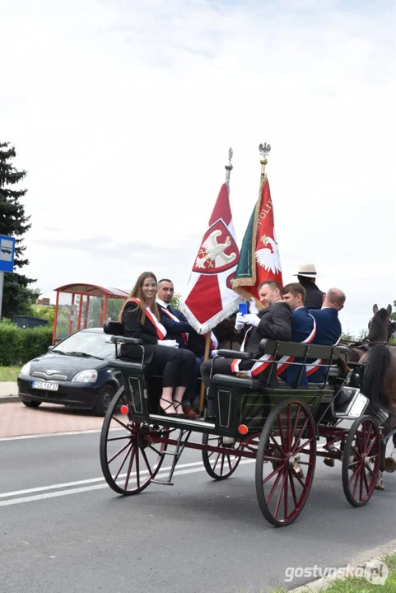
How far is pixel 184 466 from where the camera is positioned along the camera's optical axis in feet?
30.7

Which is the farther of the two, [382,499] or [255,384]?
[382,499]

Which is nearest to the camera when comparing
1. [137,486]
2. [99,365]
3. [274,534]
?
[274,534]

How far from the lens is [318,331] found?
24.9 ft

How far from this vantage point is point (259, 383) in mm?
6332

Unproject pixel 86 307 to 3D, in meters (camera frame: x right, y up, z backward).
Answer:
(-3.58, -0.36, -25.72)

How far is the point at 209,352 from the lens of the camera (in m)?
7.94

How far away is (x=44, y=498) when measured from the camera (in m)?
7.05

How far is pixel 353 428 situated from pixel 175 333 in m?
1.87

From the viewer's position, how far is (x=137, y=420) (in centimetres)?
697

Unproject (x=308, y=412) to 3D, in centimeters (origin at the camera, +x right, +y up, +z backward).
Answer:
(93, -97, -674)

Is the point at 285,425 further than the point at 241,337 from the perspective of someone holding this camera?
No

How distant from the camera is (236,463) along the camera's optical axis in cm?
852

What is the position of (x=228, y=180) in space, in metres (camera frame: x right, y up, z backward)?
(0.33, 1.24, -8.63)

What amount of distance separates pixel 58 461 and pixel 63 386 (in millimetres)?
5022

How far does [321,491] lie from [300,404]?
6.76 ft

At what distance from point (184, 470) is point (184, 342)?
1.89m

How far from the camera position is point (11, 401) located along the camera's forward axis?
629 inches

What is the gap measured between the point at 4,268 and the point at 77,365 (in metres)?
5.31

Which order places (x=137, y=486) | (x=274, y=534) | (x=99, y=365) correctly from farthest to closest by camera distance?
1. (x=99, y=365)
2. (x=137, y=486)
3. (x=274, y=534)

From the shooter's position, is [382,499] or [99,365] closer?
[382,499]

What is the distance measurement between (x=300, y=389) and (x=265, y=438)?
2.54 feet

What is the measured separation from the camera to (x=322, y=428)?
781cm
